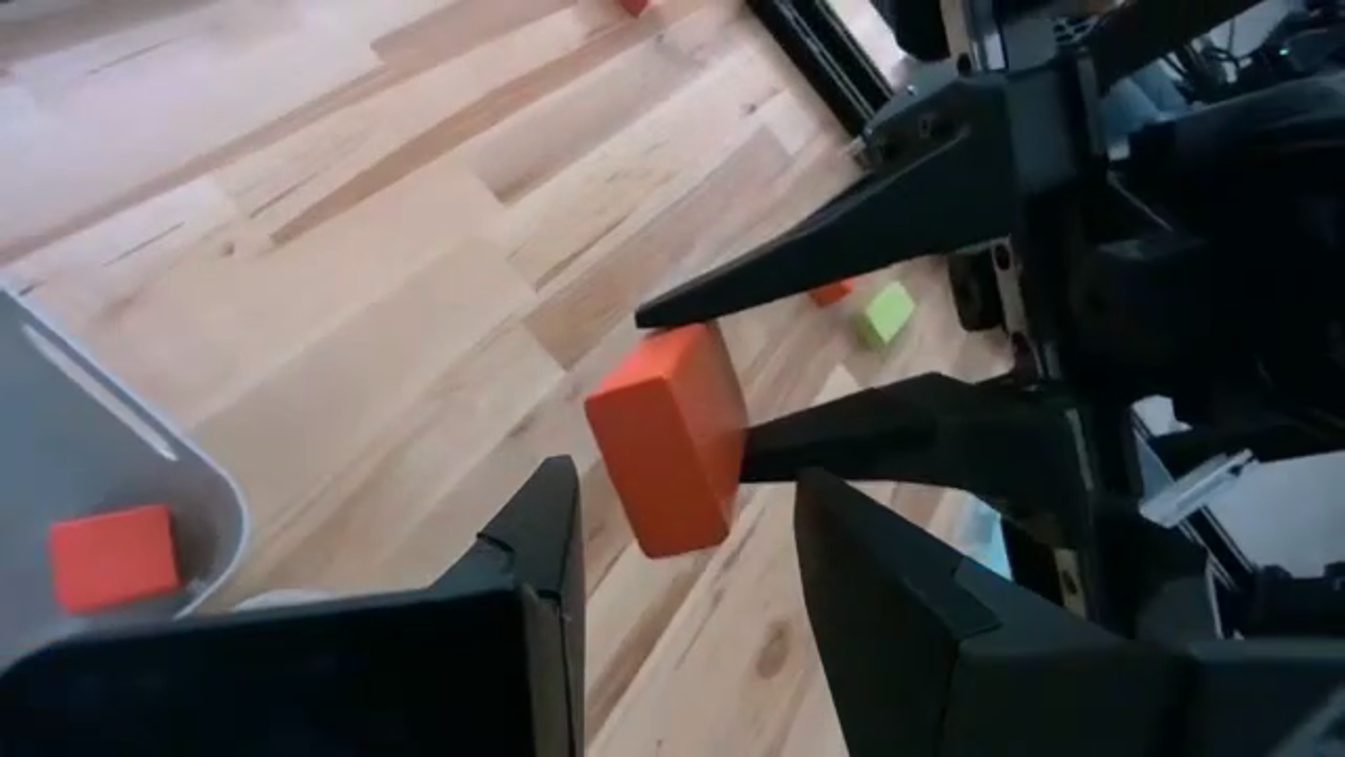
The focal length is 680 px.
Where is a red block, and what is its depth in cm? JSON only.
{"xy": [114, 564], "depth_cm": 22.6}
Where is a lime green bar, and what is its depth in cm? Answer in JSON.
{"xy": [890, 312], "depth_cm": 53.5}
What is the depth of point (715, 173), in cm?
49.4
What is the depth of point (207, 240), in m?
0.299
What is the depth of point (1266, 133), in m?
0.118
